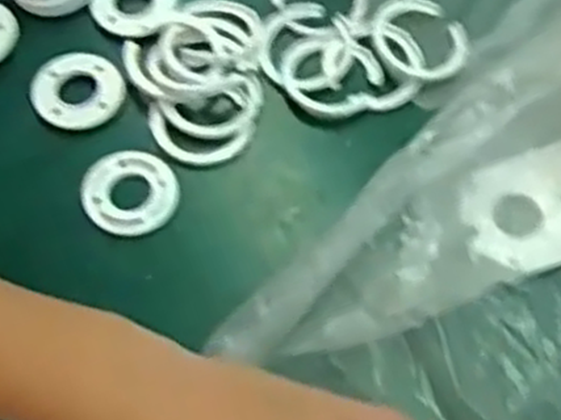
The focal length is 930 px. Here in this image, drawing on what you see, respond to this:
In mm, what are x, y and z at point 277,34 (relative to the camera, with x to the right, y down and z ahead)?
(-1, -94, 499)

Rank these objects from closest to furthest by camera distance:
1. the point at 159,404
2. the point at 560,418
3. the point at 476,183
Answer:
the point at 159,404
the point at 560,418
the point at 476,183

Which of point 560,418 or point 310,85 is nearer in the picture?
point 560,418

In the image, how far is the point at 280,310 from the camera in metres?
0.411

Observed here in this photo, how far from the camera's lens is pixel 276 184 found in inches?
18.11

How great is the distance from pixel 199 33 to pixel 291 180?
0.097 m

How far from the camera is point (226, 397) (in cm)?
33.8

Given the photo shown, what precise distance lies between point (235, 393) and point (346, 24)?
0.757 ft

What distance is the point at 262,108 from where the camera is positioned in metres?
0.478

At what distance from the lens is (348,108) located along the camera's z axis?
478mm

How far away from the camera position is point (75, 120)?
0.467 m

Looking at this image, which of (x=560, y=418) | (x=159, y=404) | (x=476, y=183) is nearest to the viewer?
(x=159, y=404)

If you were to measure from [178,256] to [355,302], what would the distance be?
0.089 metres

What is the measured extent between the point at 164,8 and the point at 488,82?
0.177 meters

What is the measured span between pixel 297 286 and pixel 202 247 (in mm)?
55

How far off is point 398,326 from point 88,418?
138 mm

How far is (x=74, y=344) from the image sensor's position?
346mm

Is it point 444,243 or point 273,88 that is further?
point 273,88

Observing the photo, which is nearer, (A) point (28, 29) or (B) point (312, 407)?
(B) point (312, 407)

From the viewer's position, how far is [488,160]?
459 millimetres

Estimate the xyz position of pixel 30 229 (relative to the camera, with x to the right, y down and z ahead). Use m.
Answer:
(-0.118, 0.009, 0.442)

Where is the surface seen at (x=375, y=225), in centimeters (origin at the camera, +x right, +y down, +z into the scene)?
(4.3, 0.7, 42.5)

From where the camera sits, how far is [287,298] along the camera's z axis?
41.4 cm
